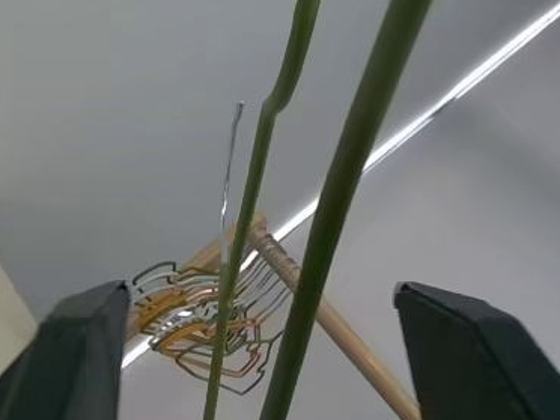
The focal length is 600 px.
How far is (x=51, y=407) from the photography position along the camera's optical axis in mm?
63

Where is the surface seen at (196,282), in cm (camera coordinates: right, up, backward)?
(-11.1, -9.5, -77.6)

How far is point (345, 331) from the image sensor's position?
77.2 centimetres

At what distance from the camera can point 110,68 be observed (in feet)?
2.635

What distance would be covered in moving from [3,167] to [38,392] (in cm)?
81.4

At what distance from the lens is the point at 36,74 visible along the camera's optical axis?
0.728 metres

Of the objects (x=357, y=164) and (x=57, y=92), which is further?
(x=57, y=92)

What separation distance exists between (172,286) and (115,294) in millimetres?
647

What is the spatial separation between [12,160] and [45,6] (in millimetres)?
225

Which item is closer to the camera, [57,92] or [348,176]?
[348,176]

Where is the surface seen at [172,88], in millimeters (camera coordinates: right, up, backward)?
(-164, 184, -907)

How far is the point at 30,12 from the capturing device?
2.184 ft

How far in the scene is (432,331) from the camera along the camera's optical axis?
0.306 ft

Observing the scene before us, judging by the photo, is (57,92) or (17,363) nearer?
(17,363)

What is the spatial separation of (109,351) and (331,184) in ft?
0.137

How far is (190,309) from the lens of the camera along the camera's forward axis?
27.91 inches

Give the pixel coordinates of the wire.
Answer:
[357,164]

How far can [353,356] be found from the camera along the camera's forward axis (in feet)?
2.521
